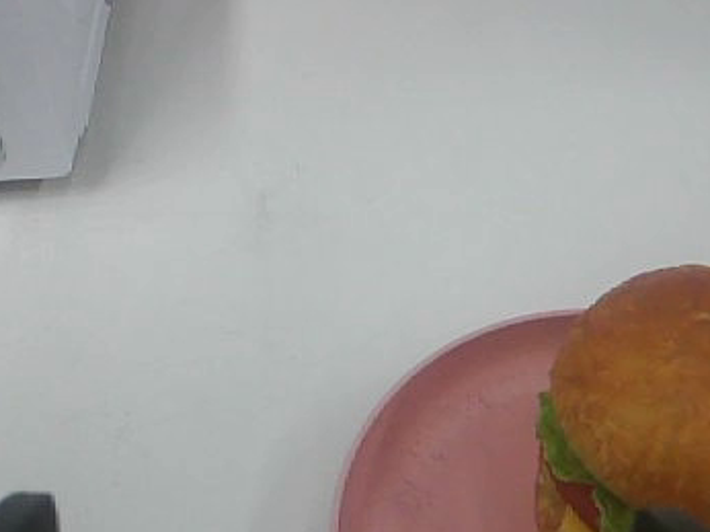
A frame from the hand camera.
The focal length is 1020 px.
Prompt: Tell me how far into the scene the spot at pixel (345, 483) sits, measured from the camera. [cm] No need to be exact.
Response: 38 cm.

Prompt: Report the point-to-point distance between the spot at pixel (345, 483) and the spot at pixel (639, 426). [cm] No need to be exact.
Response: 12 cm.

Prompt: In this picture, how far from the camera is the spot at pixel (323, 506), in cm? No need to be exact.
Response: 40 cm.

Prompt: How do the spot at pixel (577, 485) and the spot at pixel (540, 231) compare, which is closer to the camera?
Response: The spot at pixel (577, 485).

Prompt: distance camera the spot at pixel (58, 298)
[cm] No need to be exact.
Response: 48 cm.

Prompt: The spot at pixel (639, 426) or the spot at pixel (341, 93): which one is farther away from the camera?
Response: The spot at pixel (341, 93).

